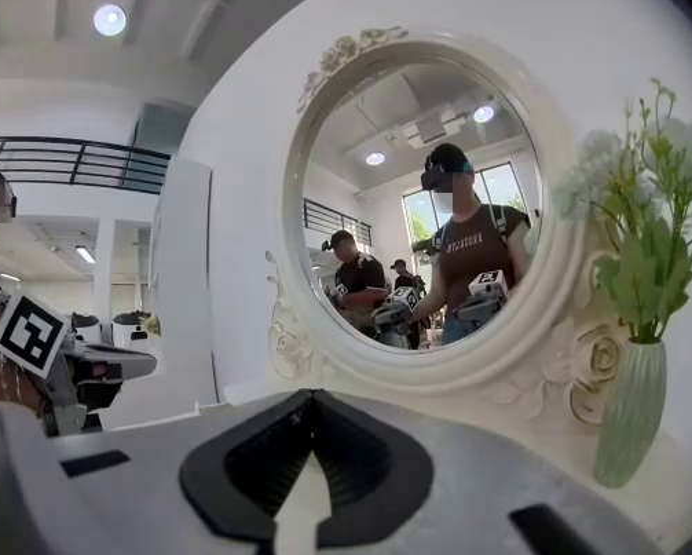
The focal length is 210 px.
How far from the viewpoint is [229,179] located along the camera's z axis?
813 mm

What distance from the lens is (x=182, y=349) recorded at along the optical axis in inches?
29.25

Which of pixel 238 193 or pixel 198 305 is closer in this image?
pixel 238 193

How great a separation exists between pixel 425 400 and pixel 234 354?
70.7cm

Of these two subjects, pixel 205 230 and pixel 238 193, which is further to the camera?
pixel 205 230

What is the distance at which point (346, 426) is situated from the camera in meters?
0.075

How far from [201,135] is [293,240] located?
78.48 inches

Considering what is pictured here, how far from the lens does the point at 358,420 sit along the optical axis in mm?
73

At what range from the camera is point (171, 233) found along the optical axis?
0.793m

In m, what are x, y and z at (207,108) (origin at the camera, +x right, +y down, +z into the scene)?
(-1.365, -1.817, 1.524)

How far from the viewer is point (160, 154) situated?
2.446 m

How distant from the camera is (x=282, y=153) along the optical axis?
0.459m

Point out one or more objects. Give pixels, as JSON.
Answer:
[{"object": "vase", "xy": [629, 409]}]

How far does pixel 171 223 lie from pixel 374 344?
1094mm

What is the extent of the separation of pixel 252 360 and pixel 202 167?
115.2 cm

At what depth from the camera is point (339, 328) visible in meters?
0.373

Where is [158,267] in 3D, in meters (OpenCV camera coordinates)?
(-0.855, -0.055, 0.725)

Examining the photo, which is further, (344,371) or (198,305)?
(198,305)
